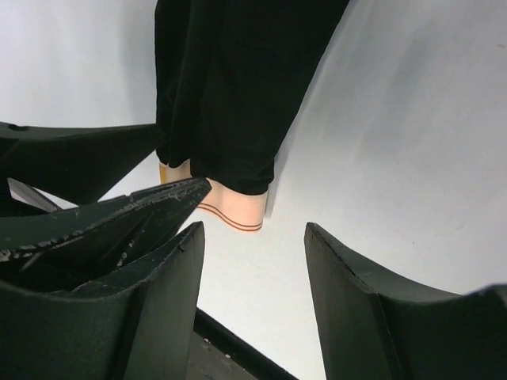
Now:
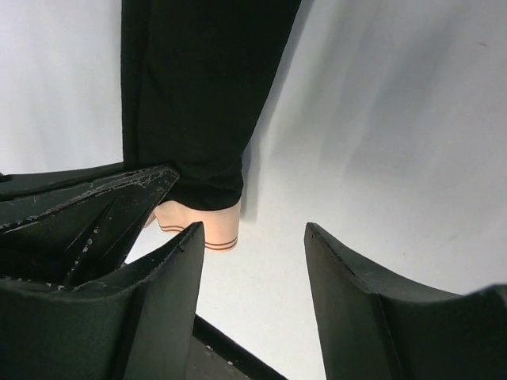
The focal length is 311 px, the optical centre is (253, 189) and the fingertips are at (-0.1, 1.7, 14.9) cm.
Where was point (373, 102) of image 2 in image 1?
[385, 94]
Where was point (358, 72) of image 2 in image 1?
[374, 66]
